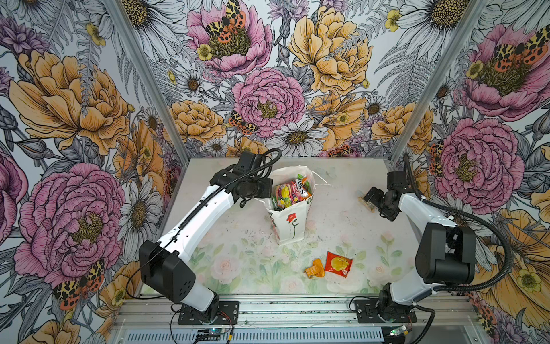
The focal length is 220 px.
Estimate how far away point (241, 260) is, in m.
0.870
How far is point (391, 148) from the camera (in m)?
1.242
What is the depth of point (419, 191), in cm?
67.0
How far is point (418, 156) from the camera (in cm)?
106.6
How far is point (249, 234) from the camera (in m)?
0.940
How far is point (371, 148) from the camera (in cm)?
124.0
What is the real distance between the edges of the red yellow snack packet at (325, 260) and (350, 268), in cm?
9.8
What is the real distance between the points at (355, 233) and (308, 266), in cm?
26.0
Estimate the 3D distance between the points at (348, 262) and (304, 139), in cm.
64.4
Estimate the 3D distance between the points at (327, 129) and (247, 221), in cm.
61.3
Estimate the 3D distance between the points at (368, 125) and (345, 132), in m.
0.120
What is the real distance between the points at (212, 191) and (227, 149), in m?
0.736
